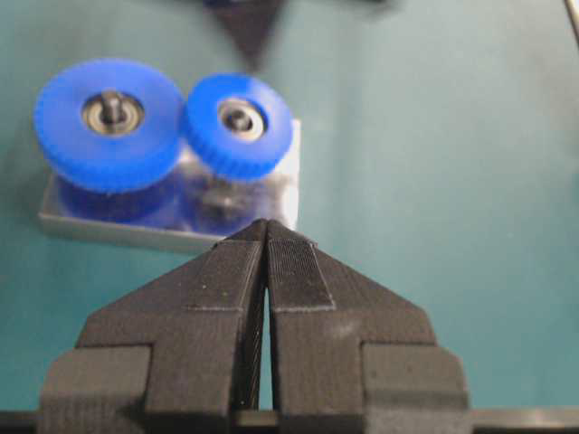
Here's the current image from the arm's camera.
width check, the larger blue gear at (x=101, y=163) vs 10 cm: is it wider
A. Yes
B. No

B. No

How far off is the larger blue gear at (x=101, y=163) from whoever took this picture?
A. 62 cm
B. 14 cm
C. 29 cm

C. 29 cm

